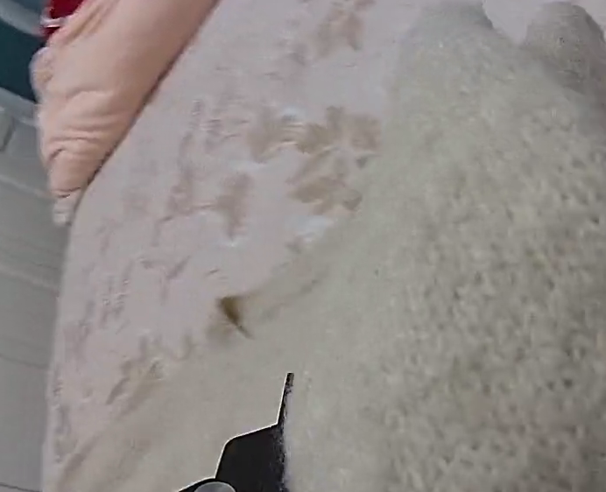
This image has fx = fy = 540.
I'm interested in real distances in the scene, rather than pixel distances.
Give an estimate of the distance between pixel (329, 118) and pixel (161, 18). roughly 652 millimetres
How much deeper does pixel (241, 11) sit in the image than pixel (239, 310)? roughly 359 millimetres
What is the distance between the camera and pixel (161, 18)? roughly 929 millimetres
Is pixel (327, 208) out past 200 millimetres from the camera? yes
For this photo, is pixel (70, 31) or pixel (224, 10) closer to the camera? pixel (224, 10)
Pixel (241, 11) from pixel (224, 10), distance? roughly 112 millimetres
